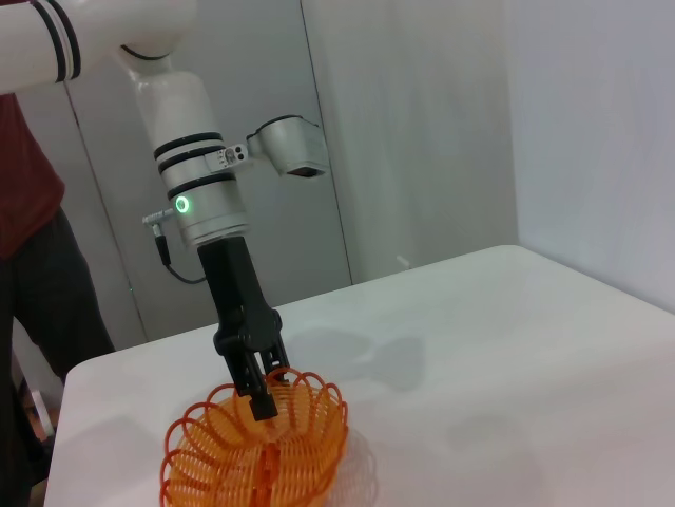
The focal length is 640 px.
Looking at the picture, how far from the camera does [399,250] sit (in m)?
1.627

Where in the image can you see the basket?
(254, 459)

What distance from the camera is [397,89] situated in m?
1.370

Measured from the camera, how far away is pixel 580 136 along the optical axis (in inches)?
27.32

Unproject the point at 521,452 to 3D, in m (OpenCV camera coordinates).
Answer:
(0.133, 0.148, 0.482)

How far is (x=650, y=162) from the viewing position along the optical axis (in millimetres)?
610

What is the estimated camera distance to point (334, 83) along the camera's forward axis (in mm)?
1727

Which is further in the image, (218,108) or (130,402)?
(218,108)

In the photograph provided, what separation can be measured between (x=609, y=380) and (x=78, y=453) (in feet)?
1.526

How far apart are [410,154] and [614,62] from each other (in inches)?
30.77

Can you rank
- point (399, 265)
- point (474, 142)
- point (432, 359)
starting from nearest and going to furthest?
point (432, 359) < point (474, 142) < point (399, 265)

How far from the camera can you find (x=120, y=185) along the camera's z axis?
1829mm

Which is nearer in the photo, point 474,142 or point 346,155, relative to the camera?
point 474,142

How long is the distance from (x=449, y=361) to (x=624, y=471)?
7.84 inches

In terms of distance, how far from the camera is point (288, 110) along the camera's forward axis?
187.9 centimetres

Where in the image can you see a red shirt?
[20, 158]

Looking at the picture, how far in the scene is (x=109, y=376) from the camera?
697mm

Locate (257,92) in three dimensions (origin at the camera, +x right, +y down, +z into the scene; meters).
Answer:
(-0.249, -0.469, 1.841)

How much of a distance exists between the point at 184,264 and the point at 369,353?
1.402 meters
